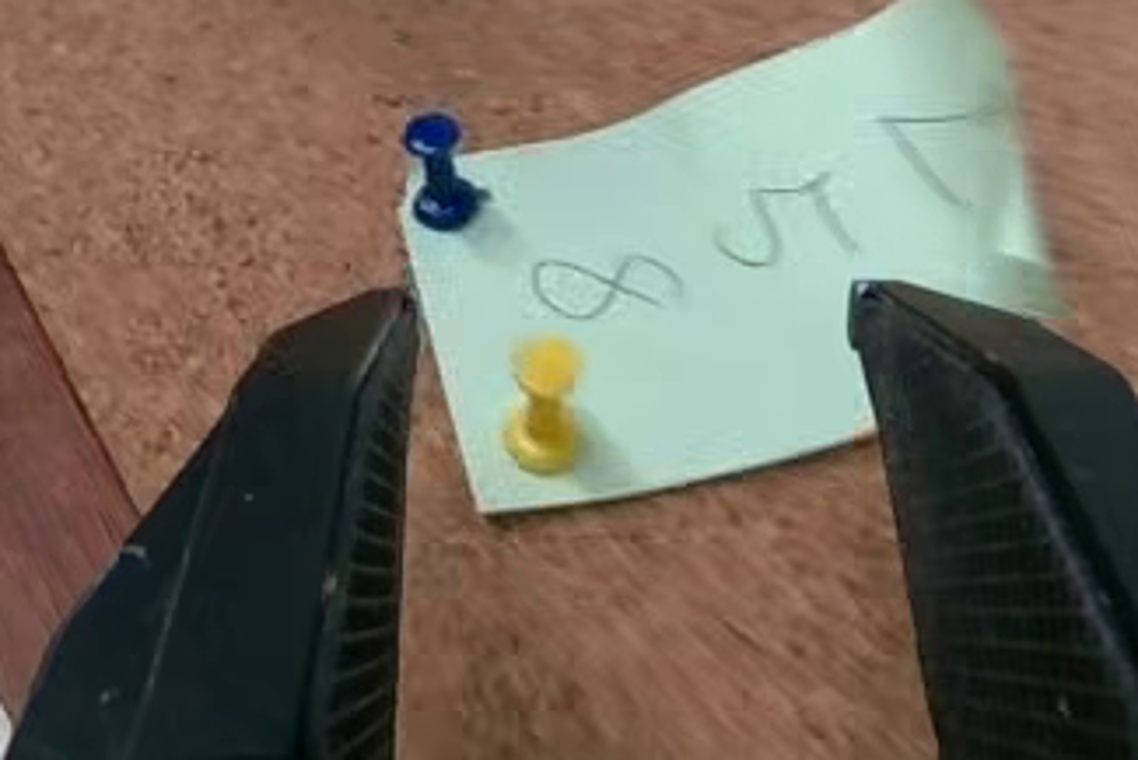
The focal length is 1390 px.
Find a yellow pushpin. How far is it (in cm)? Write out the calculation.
Position in the image: (537, 436)
Edges: (542, 337), (542, 471)
Apparent size = 471 - 337 = 134 px
Real size: about 1.3 cm
Distance from the camera = focal length * real size / apparent size = 1390 * 1.3 / 134 = 13.5 cm
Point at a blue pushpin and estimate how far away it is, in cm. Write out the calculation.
Position in the image: (453, 197)
Edges: (417, 116), (458, 228)
Apparent size = sqrt((458 - 417)^2 + (228 - 116)^2) = 119 px
Real size: about 1.4 cm
Distance from the camera = focal length * real size / apparent size = 1390 * 1.4 / 119 = 16.4 cm
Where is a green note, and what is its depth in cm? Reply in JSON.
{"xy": [695, 239], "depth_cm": 15.9}
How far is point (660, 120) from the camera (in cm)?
17.3
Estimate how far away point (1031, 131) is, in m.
0.173
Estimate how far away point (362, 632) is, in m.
0.069
